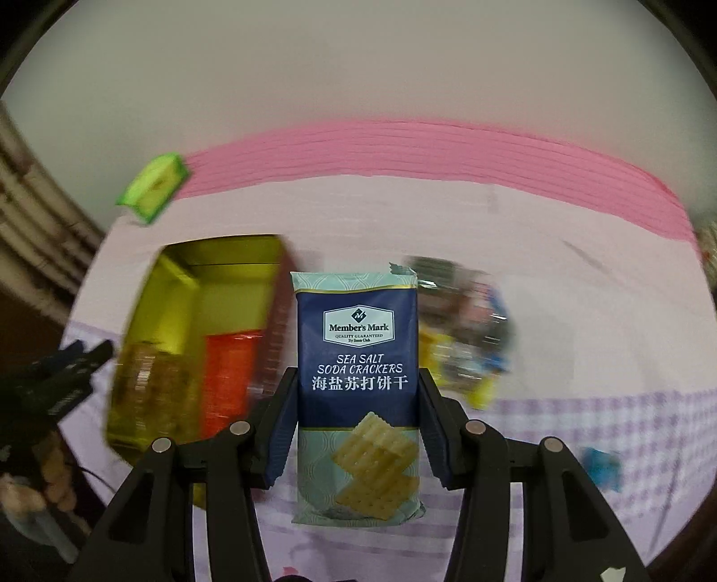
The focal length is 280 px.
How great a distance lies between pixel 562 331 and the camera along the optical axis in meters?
0.201

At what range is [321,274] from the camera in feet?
0.454

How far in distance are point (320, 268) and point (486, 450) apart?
0.222 m

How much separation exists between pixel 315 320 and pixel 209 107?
1.698ft

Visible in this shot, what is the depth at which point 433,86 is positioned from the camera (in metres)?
0.303

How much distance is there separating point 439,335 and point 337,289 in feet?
0.371

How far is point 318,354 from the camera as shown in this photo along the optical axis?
12.4 cm

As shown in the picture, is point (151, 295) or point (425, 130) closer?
point (151, 295)

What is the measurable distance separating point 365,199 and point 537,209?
200 mm

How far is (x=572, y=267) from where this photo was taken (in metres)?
0.222

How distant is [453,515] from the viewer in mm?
155

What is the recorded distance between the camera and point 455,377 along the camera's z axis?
0.200 m

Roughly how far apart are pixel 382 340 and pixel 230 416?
0.160m

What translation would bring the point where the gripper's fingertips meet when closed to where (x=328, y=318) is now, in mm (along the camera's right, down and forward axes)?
(-16, -31, 1)

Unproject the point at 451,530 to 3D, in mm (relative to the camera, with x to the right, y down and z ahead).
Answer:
(68, 167, 149)

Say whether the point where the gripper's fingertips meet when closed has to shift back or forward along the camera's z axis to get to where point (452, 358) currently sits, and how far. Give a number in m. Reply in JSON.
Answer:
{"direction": "forward", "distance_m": 0.077}

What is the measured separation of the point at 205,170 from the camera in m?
0.399

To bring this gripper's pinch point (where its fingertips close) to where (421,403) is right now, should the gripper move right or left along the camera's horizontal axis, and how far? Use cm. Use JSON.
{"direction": "right", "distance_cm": 2.4}

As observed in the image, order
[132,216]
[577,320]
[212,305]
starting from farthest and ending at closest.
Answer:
[132,216], [212,305], [577,320]

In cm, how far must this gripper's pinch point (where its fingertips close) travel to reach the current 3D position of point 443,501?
12.6

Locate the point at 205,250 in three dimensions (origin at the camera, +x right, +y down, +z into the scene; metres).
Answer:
(-0.175, -0.063, 0.276)

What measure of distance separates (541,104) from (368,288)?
41.6 cm

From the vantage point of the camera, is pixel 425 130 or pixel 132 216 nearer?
pixel 425 130

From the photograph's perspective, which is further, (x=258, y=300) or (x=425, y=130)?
(x=425, y=130)

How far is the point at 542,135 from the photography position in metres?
0.305

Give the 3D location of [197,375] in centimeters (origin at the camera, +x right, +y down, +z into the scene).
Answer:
(-15.4, 6.6, 22.8)

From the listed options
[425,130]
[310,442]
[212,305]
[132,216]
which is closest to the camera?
[310,442]
